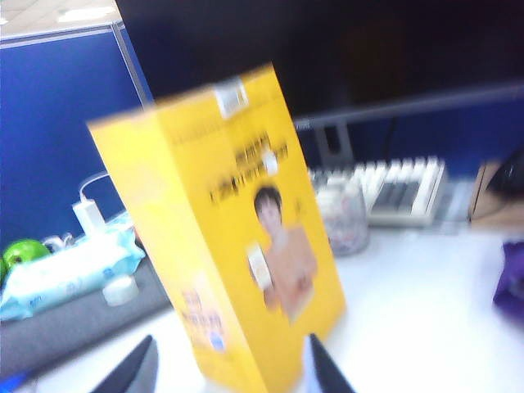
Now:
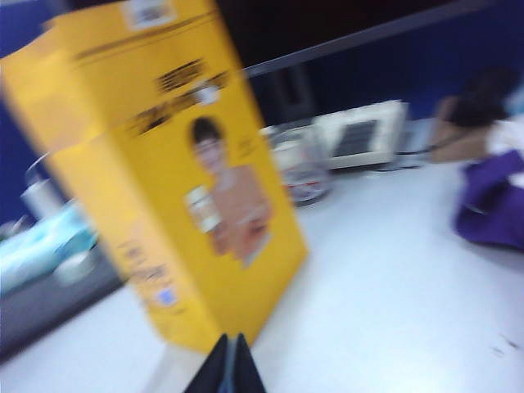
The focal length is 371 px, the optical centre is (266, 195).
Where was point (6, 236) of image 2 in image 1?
[57, 248]
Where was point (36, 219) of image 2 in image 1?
[83, 232]
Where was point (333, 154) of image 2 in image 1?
[372, 210]
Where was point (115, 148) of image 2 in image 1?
[195, 215]
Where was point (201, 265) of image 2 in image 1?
[252, 320]
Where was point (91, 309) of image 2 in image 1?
[133, 334]
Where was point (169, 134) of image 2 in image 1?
[238, 201]
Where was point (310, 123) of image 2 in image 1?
[350, 176]
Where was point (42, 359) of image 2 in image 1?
[87, 378]
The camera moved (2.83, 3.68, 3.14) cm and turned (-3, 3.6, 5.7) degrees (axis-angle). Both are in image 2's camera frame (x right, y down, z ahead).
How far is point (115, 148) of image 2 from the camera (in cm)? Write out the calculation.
In image 1: (195, 215)
Lens distortion: small
With the camera's turn undone = (195, 215) rotated by (3, -3.6, -5.7) degrees = (172, 204)
Shift in x = 172 - 115 = 57 px
Pixels from centre = 172 - 266 = -94 px
Depth = (focal length * move right - pixels from centre * move ahead) / shift = (371 * 2.83 - (-94) * 3.14) / 57 = (1049.93 - (-295.16)) / 57 = 1345.09 / 57 = 23.6 cm
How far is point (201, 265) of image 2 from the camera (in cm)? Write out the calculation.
In image 1: (252, 320)
Lens distortion: small
With the camera's turn undone = (252, 320) rotated by (3, -3.6, -5.7) degrees = (240, 301)
Shift in x = 240 - 201 = 39 px
Pixels from centre = 240 - 266 = -26 px
Depth = (focal length * move right - pixels from centre * move ahead) / shift = (371 * 2.83 - (-26) * 3.14) / 39 = (1049.93 - (-81.64)) / 39 = 1131.57 / 39 = 29.0 cm
